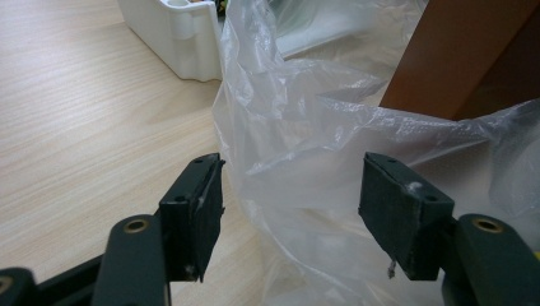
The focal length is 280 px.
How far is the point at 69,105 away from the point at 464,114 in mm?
282

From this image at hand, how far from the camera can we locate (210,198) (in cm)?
8.5

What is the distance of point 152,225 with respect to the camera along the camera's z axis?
65 millimetres

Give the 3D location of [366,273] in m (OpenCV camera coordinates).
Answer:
(0.056, 0.069, 0.157)

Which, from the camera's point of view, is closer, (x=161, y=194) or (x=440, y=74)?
(x=440, y=74)

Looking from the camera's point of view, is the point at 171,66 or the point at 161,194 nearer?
the point at 161,194

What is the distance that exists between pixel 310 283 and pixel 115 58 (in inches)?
11.42

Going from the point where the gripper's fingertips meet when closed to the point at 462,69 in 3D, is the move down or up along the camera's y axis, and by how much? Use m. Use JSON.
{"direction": "up", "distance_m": 0.042}

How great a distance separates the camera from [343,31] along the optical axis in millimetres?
299

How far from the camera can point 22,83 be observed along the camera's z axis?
0.25 metres

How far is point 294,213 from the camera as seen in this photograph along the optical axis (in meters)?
0.18

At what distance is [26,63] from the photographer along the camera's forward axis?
271 millimetres

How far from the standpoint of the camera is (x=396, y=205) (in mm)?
78

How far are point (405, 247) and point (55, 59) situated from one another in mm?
350

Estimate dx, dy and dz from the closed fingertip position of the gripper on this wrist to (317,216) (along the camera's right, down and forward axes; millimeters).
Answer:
(21, 34, 65)

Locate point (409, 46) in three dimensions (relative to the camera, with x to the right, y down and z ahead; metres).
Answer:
(0.074, -0.056, 0.145)

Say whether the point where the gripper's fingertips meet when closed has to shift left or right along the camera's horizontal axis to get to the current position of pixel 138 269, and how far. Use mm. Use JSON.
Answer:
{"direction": "left", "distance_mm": 35}

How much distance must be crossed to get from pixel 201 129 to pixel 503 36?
19.7cm

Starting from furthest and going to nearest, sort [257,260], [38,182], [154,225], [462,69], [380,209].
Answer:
[38,182] → [257,260] → [462,69] → [380,209] → [154,225]

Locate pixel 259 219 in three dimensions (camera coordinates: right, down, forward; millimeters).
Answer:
(-6, 43, 177)

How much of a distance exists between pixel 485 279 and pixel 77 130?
0.852 feet

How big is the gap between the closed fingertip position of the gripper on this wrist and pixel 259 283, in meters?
0.08

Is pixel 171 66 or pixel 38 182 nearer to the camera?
pixel 38 182

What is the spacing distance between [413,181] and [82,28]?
0.40 meters

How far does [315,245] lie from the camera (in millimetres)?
168

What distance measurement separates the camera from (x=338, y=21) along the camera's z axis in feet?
0.96

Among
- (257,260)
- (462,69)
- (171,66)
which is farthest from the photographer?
(171,66)
